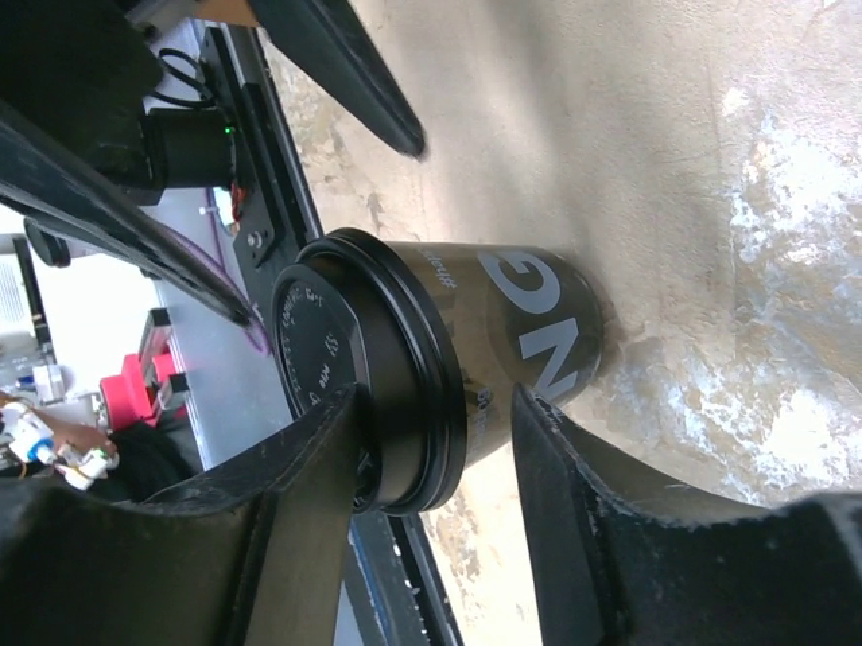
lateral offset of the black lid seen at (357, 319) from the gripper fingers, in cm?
left by 1.9 cm
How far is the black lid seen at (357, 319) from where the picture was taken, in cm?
13.1 cm
